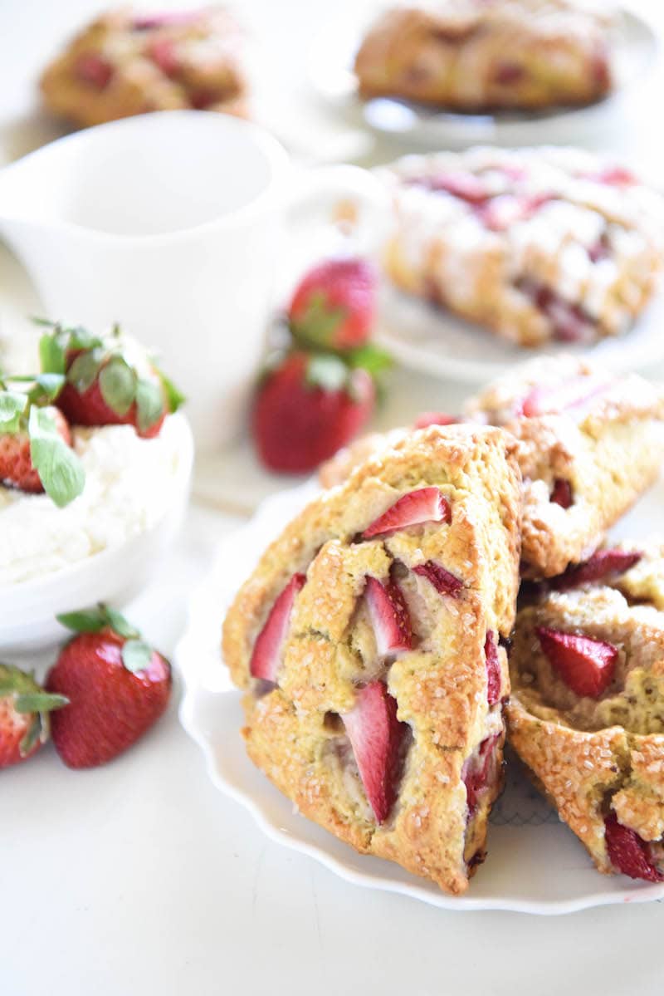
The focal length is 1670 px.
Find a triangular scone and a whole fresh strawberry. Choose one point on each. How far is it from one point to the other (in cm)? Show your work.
Triangular scone: pixel (390, 650), depth: about 39.7 cm
Whole fresh strawberry: pixel (105, 687), depth: about 43.9 cm
Gap in the image plane: about 7.4 cm
Depth gap = 43.9 - 39.7 = 4.2 cm
Distance = sqrt(gap in the image plane^2 + depth gap^2) = sqrt(7.4^2 + 4.2^2) = 8.5 cm
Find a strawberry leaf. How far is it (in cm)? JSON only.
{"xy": [54, 459], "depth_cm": 42.5}
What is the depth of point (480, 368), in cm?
56.2
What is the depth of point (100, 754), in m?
0.447
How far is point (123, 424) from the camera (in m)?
0.454
